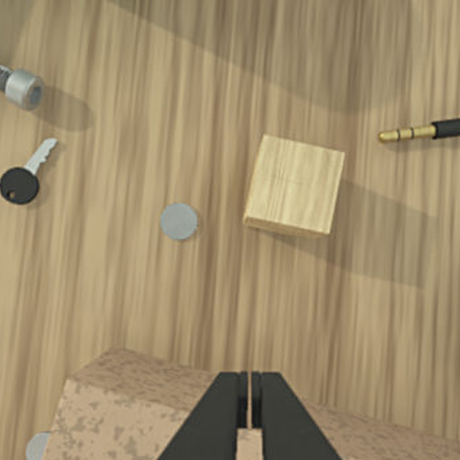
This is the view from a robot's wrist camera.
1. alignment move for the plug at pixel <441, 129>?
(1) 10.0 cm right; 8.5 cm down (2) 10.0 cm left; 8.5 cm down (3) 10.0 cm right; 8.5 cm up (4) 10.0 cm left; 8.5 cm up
(3)
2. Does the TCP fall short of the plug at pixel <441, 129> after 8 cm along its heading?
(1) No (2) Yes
(2)
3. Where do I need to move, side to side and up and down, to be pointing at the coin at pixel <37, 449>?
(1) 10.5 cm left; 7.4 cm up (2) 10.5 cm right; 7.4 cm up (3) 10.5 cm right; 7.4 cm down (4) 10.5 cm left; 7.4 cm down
(4)
